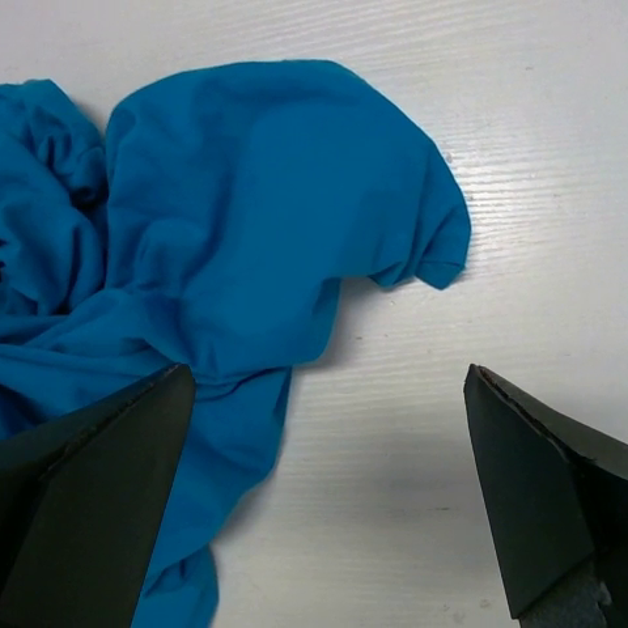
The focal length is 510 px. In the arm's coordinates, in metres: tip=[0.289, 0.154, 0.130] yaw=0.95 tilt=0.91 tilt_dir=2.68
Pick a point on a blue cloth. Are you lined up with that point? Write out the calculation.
Blue cloth: at (194, 238)
Spot straight below the gripper: (383, 356)
Gap right in the picture ~ -0.093 m
Gap up in the picture ~ 0.059 m
Picture right, in the arm's axes = (cos(yaw), sin(yaw)) = (cos(0.95), sin(0.95)) = (0.582, 0.813)
Picture up, in the arm's axes = (-sin(yaw), cos(yaw)) = (-0.813, 0.582)
Move = gap right * picture right + gap up * picture up = -0.093 * (0.582, 0.813) + 0.059 * (-0.813, 0.582) = (-0.102, -0.041) m
Target = tip + move = (0.289, 0.154) + (-0.102, -0.041) = (0.187, 0.113) m
Length of the move = sqrt((-0.102)**2 + (-0.041)**2) = 0.110 m
Lined up (within 0.02 m)? 0.110 >= 0.02, so no
